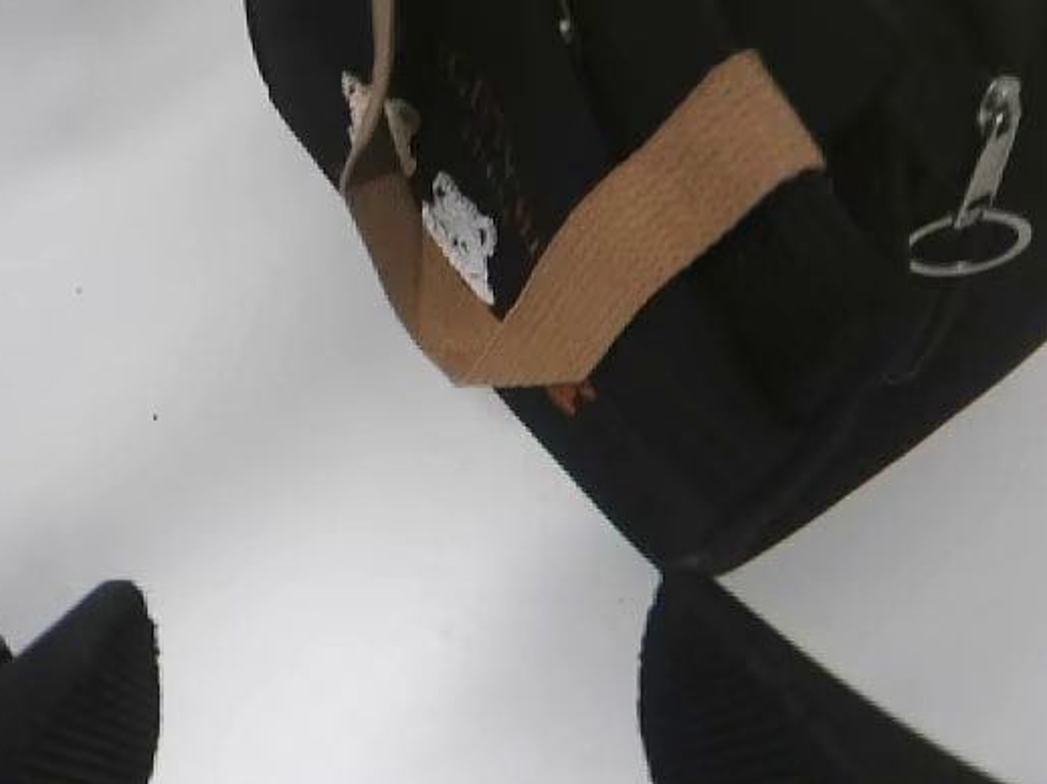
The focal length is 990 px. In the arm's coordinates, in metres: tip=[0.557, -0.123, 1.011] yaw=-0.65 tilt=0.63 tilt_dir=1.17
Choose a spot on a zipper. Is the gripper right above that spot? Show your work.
Zipper: pixel (973, 201)
Where the gripper would land: (515, 639)
Error right in the image ≈ 0.103 m
Error up in the image ≈ 0.086 m
Image right, in the arm's axes = (cos(yaw), sin(yaw)) = (cos(-0.65), sin(-0.65)) = (0.796, -0.605)
Image up, in the arm's axes = (-sin(yaw), cos(yaw)) = (0.605, 0.796)
Move = error right * image right + error up * image up = 0.103 * (0.796, -0.605) + 0.086 * (0.605, 0.796) = (0.134, 0.006) m
New position = tip + move = (0.557, -0.123) + (0.134, 0.006) = (0.691, -0.117) m
Length of the move = sqrt(0.134^2 + 0.006^2) = 0.134 m
Lined up (within 0.02 m)? 0.134 >= 0.02, so no
